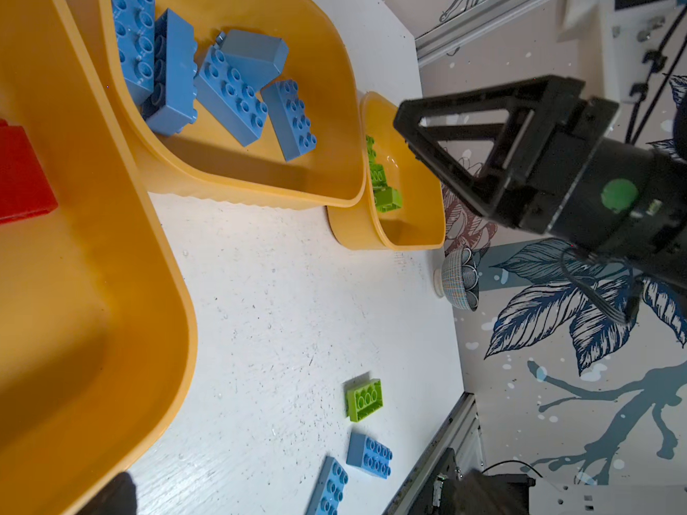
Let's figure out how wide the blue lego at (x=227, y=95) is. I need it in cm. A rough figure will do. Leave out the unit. 4
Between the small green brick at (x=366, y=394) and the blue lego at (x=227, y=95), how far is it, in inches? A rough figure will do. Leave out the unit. 13
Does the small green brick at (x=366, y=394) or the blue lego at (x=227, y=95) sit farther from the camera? small green brick
